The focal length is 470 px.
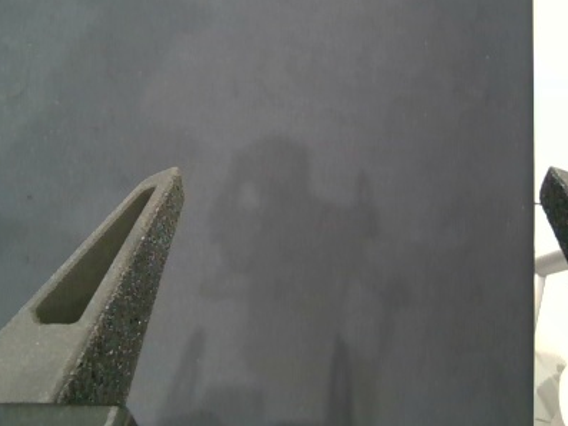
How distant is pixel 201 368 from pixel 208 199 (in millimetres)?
124

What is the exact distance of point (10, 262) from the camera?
1.101 feet

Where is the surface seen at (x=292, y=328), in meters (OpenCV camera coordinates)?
(0.007, 0.085, 0.347)

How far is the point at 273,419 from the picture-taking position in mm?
327

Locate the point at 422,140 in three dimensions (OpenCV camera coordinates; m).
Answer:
(0.125, -0.065, 0.409)

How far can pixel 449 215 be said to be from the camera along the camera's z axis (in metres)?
0.391

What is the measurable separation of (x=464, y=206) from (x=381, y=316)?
12.4 cm

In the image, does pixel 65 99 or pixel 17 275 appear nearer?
pixel 17 275

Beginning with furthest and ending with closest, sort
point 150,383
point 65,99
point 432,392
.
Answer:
point 65,99, point 432,392, point 150,383

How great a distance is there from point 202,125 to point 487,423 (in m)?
0.324

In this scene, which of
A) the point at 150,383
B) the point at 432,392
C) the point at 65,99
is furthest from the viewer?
the point at 65,99

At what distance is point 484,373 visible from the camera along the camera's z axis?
1.166 feet

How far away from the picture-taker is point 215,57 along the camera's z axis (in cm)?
40.5

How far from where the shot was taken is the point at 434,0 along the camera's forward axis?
1.506 feet

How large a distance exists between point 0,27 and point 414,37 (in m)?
0.359

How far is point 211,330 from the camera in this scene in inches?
13.36

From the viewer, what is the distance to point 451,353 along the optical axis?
0.357m

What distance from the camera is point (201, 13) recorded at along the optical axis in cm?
41.7

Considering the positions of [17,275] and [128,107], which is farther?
[128,107]

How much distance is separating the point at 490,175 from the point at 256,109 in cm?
21.7

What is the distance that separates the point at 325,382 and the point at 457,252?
15.2 cm

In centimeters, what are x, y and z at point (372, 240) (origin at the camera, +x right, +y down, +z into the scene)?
(7.3, 2.3, 37.5)
